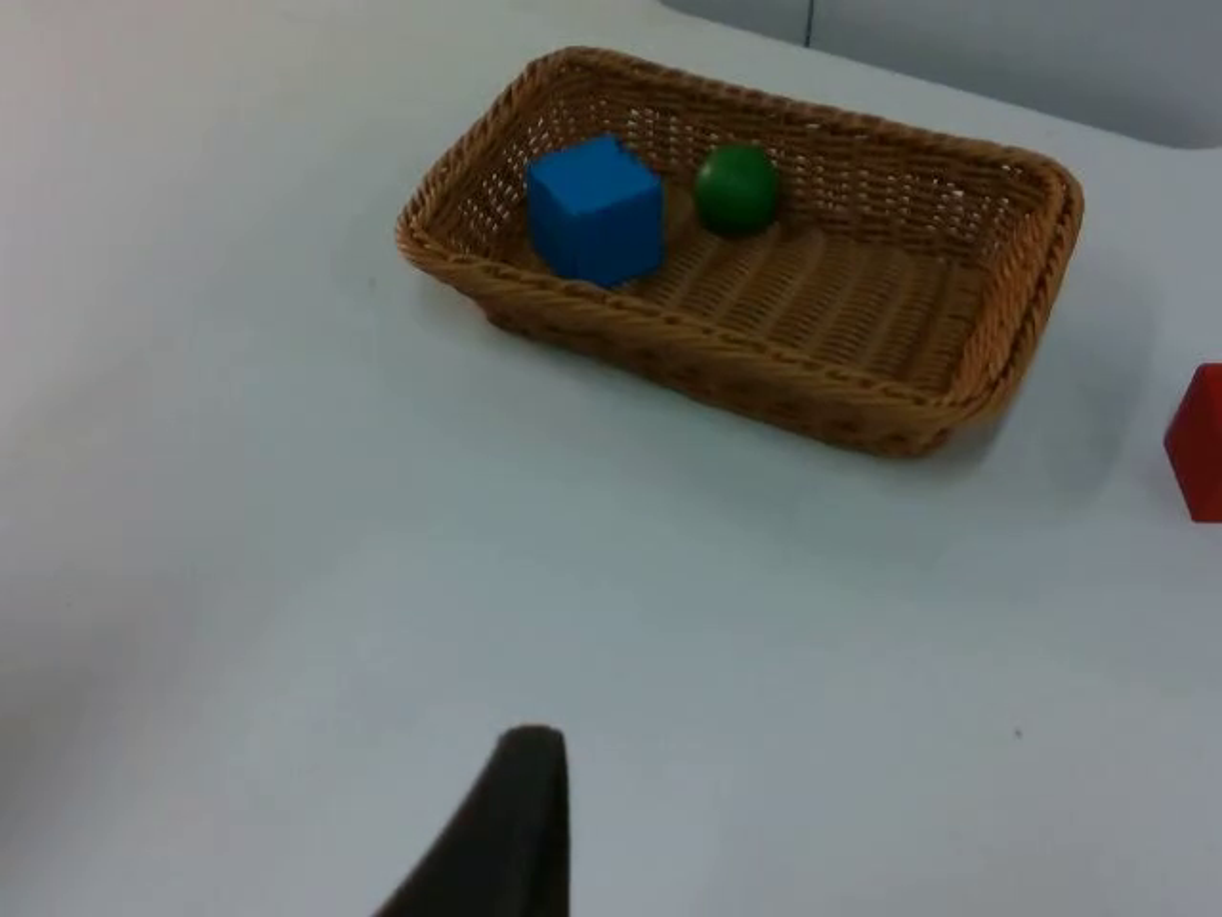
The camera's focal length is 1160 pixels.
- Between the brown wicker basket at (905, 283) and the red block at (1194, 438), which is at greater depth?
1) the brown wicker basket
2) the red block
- 1
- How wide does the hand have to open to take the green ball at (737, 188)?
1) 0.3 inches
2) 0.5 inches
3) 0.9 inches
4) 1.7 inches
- 4
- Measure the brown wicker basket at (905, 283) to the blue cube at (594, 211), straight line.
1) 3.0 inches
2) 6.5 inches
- 2
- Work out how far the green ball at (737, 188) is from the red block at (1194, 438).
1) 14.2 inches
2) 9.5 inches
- 2
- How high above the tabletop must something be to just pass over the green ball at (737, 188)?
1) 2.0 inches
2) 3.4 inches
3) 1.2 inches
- 1
